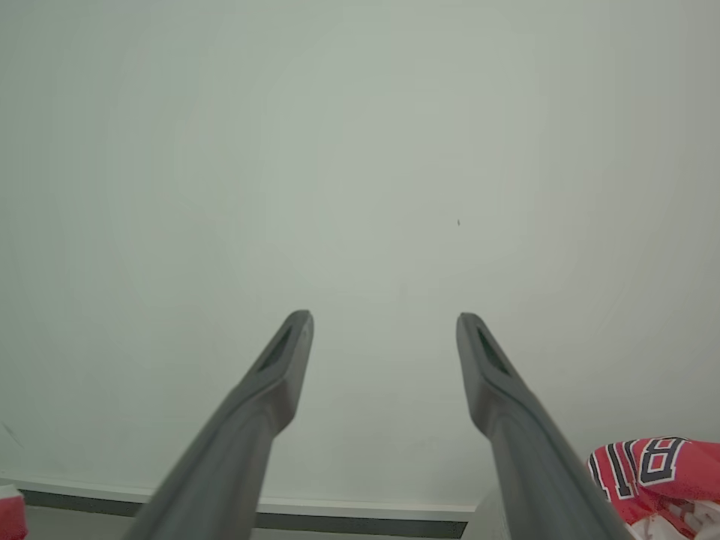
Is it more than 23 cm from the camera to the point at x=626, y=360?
yep

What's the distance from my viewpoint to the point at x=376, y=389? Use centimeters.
Its depth is about 61.7 cm.

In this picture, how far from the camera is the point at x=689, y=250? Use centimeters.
Close to 50.9 cm.

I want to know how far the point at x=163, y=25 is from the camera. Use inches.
22.3 in.

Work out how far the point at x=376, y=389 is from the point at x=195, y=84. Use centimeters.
Best guess: 55.2 cm.

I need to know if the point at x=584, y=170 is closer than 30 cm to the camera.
nope

